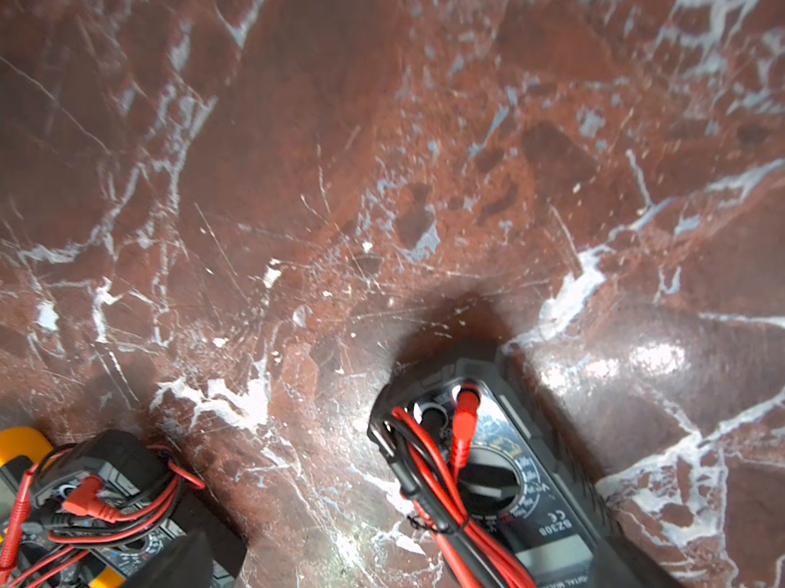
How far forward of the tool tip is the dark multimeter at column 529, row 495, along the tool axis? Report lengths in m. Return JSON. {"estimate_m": 0.057}
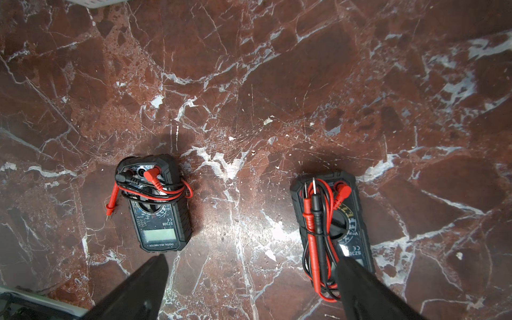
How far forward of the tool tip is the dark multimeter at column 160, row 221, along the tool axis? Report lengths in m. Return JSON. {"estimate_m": 0.107}
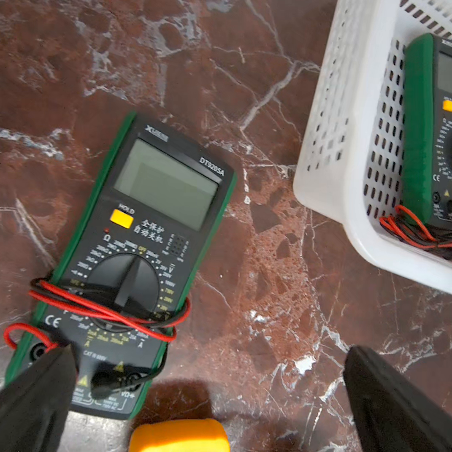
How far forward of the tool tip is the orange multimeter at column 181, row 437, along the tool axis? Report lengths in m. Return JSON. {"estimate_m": 0.041}
